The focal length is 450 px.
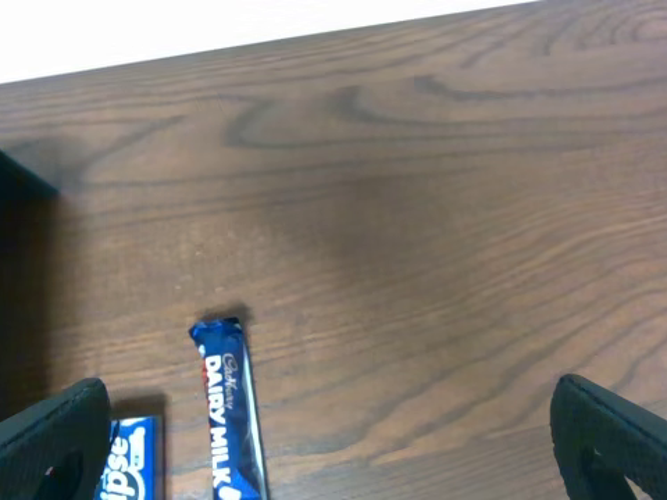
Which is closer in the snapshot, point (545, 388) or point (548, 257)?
point (545, 388)

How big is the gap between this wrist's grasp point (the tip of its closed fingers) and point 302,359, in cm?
21.8

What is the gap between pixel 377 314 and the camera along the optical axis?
0.32 meters

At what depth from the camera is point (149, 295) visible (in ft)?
1.05

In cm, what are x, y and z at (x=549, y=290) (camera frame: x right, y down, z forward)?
(15.7, 3.0, 33.0)

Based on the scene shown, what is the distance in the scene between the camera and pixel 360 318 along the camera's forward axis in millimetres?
318

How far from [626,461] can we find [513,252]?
0.934 ft

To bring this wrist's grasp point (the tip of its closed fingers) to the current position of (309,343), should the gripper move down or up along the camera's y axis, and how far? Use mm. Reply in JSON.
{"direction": "down", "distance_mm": 30}

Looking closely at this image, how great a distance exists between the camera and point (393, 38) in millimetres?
406

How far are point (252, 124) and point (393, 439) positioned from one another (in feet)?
0.86

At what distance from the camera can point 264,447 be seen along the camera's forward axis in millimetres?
289

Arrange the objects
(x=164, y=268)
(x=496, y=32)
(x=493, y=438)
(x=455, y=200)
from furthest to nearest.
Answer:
(x=496, y=32) > (x=455, y=200) > (x=164, y=268) > (x=493, y=438)

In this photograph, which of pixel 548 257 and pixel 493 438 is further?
pixel 548 257

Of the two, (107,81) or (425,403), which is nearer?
(425,403)

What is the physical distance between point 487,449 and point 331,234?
18.0cm

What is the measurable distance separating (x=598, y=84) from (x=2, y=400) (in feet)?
1.72

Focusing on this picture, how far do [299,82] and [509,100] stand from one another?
18.0 centimetres

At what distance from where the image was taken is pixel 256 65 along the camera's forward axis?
391 mm

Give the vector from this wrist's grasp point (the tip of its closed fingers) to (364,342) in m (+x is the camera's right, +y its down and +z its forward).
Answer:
(0.024, 0.030, 0.218)

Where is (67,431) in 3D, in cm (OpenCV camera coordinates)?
(-4.9, 3.3, 8.1)

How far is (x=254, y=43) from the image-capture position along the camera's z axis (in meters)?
0.40

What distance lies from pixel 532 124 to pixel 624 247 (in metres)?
0.12

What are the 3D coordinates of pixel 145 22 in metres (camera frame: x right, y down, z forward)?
(-0.159, -0.192, 0.373)

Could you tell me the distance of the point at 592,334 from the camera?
0.32 metres

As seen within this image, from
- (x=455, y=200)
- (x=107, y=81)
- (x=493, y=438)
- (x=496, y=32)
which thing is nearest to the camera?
(x=493, y=438)

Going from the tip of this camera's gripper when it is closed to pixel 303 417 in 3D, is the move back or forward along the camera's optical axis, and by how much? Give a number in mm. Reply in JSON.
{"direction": "forward", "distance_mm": 201}

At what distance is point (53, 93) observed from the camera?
1.231ft
